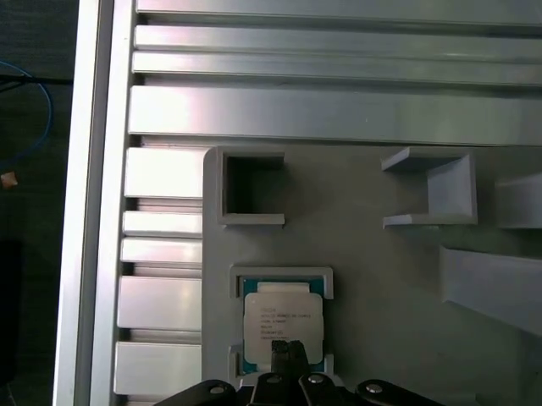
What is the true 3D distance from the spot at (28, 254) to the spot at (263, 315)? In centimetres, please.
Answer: 119.0cm.
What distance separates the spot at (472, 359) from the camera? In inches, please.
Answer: 7.7in.
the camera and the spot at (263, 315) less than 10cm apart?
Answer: No.
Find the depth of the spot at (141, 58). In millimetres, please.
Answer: 212mm.
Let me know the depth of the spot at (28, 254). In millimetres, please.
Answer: 1072mm.
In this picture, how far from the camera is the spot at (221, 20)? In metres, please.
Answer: 0.214m.
